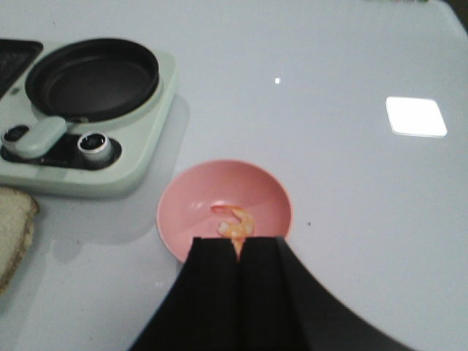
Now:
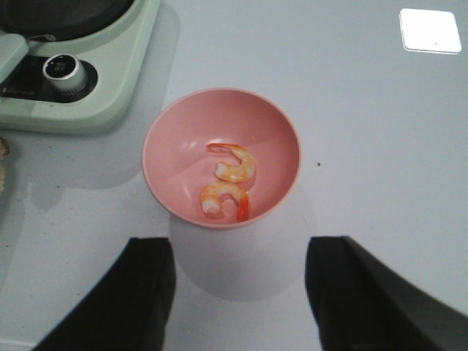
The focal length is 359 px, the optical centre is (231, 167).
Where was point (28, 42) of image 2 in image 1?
[67, 123]
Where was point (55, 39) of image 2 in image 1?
[88, 120]
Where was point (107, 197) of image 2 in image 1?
[121, 253]
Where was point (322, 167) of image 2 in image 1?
[312, 226]
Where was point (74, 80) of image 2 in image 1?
[102, 153]
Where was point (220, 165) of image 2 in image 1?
[222, 223]
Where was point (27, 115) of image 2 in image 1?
[60, 180]
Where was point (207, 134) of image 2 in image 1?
[211, 197]
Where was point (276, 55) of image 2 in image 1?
[270, 134]
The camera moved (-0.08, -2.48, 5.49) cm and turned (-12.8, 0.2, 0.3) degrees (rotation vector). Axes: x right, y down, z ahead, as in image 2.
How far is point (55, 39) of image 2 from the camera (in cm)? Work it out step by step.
Same point in image 1: (88, 120)
Lens distortion: small
Corrected for the turn = (88, 120) rotated by (12.8, -0.2, -0.3) degrees = (78, 35)
Disparity in x = 78 - 55 = 23 px
Pixels from centre = 78 - 231 = -153 px
Depth = (focal length * move right - pixels from centre * move ahead) / disparity = (359 * (-0.08) - (-153) * 5.49) / 23 = (-28.72 - (-839.97)) / 23 = 811.25 / 23 = 35.3 cm
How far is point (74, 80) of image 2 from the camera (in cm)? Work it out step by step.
Same point in image 1: (102, 153)
Lens distortion: small
Corrected for the turn = (102, 153) rotated by (12.8, -0.2, -0.3) degrees = (96, 71)
Disparity in x = 96 - 74 = 22 px
Pixels from centre = 96 - 231 = -135 px
Depth = (focal length * move right - pixels from centre * move ahead) / disparity = (359 * (-0.08) - (-135) * 5.49) / 22 = (-28.72 - (-741.15)) / 22 = 712.43 / 22 = 32.4 cm
